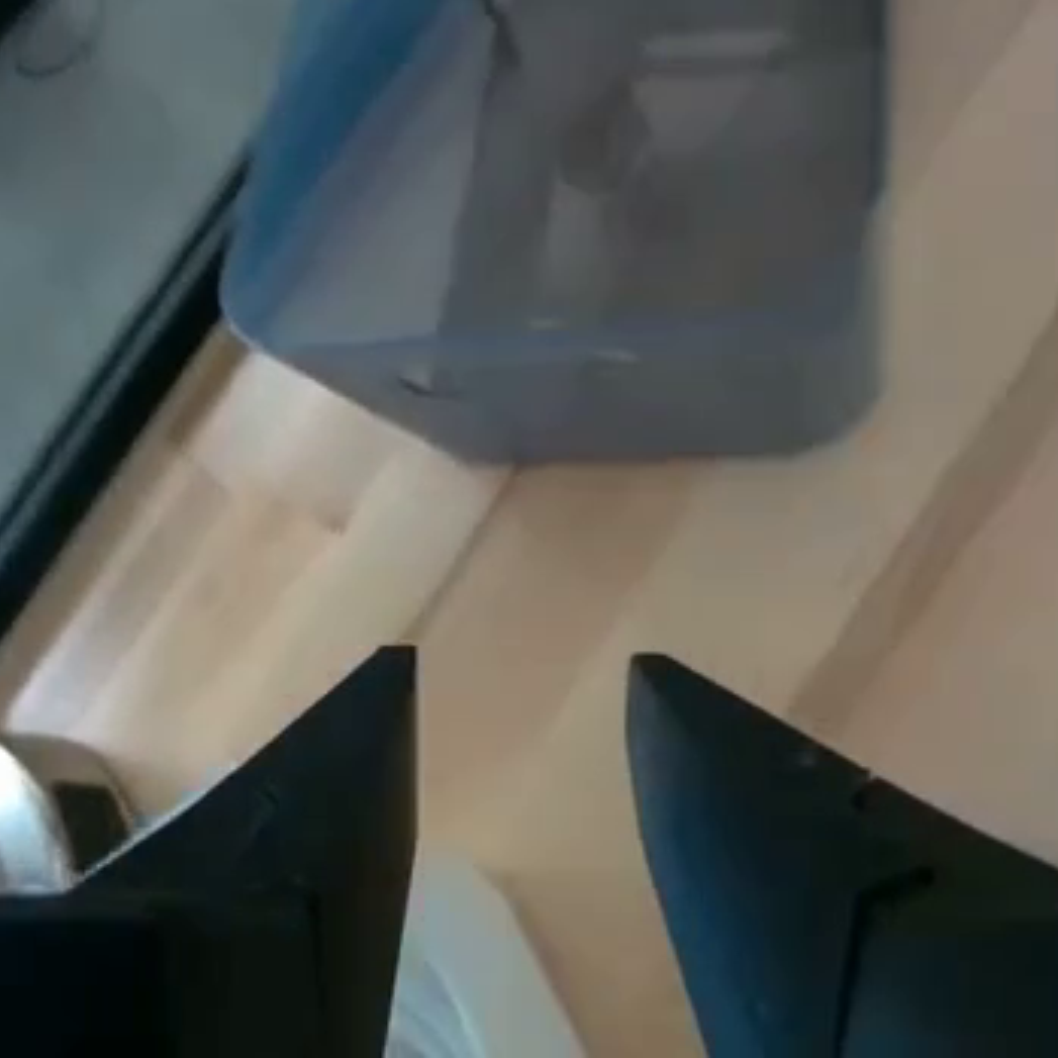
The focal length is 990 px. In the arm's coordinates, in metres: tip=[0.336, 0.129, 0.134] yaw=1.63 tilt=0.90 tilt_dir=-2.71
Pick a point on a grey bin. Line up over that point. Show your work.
Grey bin: at (607, 210)
Where the gripper would land: (730, 851)
Offset right in the picture ~ -0.009 m
Offset up in the picture ~ 0.177 m
Picture right, in the arm's axes = (cos(yaw), sin(yaw)) = (cos(1.63), sin(1.63)) = (-0.059, 0.998)
Picture up, in the arm's axes = (-sin(yaw), cos(yaw)) = (-0.998, -0.059)
Move = offset right * picture right + offset up * picture up = -0.009 * (-0.059, 0.998) + 0.177 * (-0.998, -0.059) = (-0.176, -0.019) m
Target = tip + move = (0.336, 0.129) + (-0.176, -0.019) = (0.160, 0.110) m
Distance to move = sqrt((-0.176)**2 + (-0.019)**2) = 0.177 m
Lined up already (within 0.02 m)? 0.177 >= 0.02, so no
